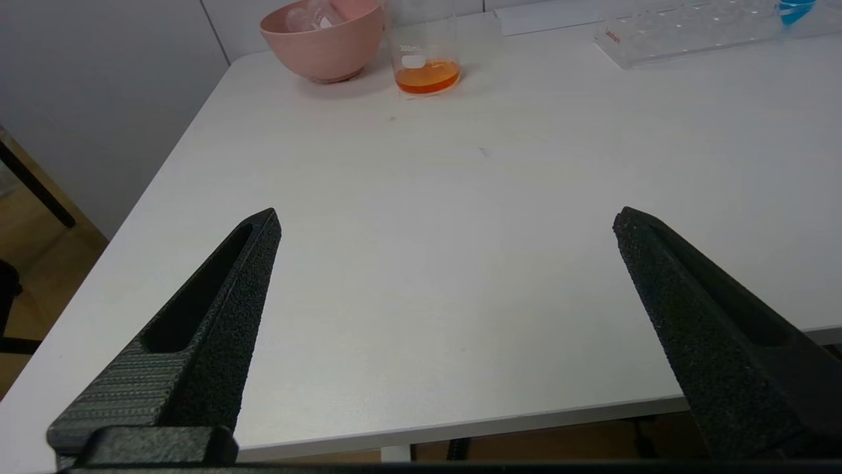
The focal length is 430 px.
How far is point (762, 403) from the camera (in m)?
0.07
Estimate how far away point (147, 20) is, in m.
0.61
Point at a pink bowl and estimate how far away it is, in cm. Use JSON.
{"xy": [325, 54], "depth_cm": 46.8}
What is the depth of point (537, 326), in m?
0.24
